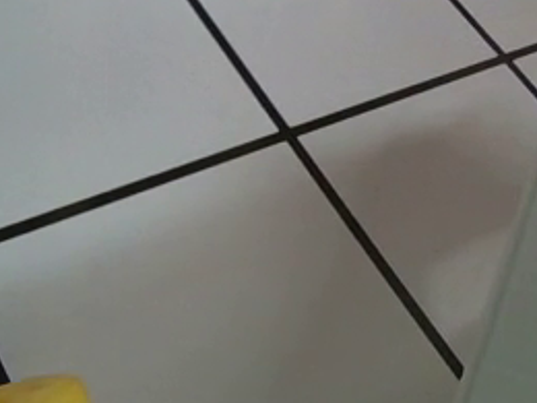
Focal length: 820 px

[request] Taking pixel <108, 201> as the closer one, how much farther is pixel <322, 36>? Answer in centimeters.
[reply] 5.4 cm.
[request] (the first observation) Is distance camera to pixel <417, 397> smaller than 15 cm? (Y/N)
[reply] N.
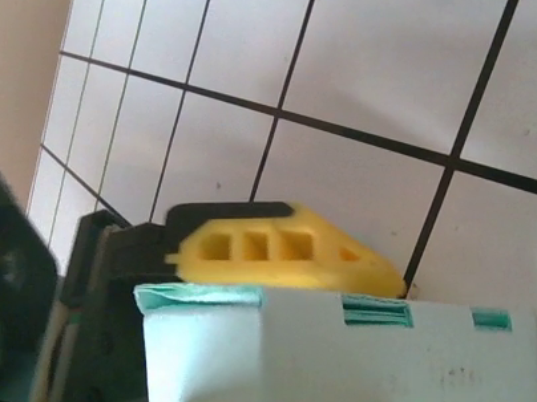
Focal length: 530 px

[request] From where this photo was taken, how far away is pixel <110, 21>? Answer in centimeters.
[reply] 45.3 cm.
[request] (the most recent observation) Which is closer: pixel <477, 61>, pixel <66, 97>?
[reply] Pixel <477, 61>.
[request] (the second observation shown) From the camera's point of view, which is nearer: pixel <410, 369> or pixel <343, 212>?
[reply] Pixel <410, 369>.
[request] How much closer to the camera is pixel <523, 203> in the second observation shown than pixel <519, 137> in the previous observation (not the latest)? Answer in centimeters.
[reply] 12.8 cm.
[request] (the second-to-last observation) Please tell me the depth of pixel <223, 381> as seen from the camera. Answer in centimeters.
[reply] 20.8 cm.
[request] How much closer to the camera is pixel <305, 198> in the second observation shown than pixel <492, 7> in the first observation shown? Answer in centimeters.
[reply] 9.2 cm.
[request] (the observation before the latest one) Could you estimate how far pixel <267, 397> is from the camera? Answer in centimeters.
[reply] 20.8 cm.
